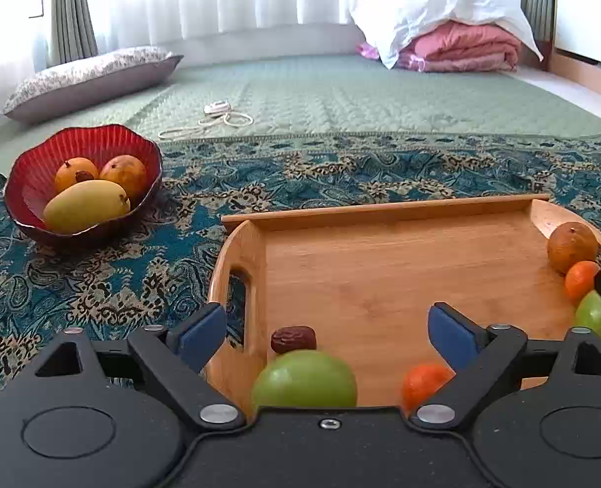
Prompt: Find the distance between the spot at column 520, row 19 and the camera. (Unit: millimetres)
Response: Approximately 1094 millimetres.

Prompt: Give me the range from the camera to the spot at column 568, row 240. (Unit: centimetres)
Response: Approximately 27 centimetres.

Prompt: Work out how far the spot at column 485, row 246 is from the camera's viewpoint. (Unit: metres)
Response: Approximately 0.33 metres.

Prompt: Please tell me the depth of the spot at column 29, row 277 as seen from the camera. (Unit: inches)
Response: Approximately 13 inches.

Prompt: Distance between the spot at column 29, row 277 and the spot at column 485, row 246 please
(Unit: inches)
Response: Approximately 19 inches.

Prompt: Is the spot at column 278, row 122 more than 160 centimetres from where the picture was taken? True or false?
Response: False.

